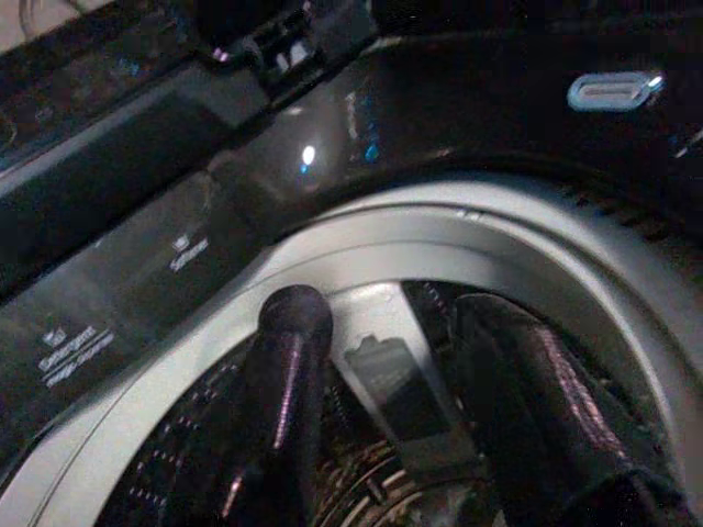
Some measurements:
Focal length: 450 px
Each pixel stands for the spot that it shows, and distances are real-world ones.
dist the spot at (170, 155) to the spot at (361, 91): 0.139 m
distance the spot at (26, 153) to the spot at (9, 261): 0.059 m
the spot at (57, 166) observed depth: 0.232 m
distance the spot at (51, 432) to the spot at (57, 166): 0.179 m
